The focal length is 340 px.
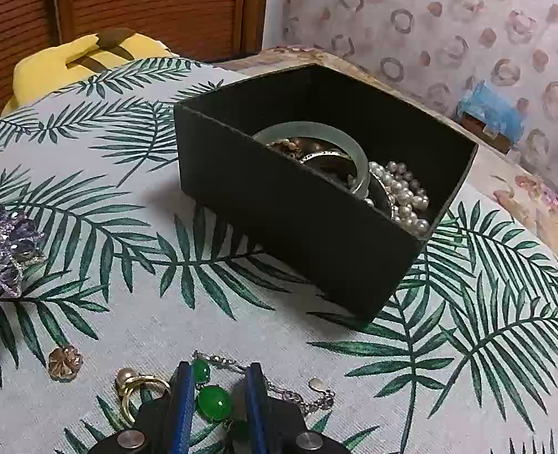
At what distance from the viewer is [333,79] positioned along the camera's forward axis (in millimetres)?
228

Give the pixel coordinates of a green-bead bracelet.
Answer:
(213, 402)

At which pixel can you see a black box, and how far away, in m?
[310, 215], 0.138 m

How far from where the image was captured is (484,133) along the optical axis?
1.49m

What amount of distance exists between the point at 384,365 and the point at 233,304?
7.2cm

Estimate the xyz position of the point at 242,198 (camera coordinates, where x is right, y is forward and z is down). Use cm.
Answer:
(-1.7, 16.1, -1.3)

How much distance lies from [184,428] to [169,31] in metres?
1.17

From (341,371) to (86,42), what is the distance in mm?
718

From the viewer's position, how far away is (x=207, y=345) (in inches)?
5.13

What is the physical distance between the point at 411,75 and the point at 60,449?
2.15 meters

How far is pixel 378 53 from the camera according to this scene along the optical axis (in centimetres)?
181.9

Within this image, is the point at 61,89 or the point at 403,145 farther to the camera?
the point at 61,89

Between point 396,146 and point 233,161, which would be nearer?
point 233,161

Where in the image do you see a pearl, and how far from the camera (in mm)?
(135, 390), 110 mm

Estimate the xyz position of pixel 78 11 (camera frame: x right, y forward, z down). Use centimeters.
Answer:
(-46.9, 65.2, -59.6)

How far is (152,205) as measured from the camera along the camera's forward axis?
184 millimetres

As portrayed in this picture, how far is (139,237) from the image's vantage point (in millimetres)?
166

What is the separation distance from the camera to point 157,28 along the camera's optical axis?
908 mm

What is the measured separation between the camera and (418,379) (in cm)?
13.3

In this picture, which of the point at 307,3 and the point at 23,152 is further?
the point at 307,3
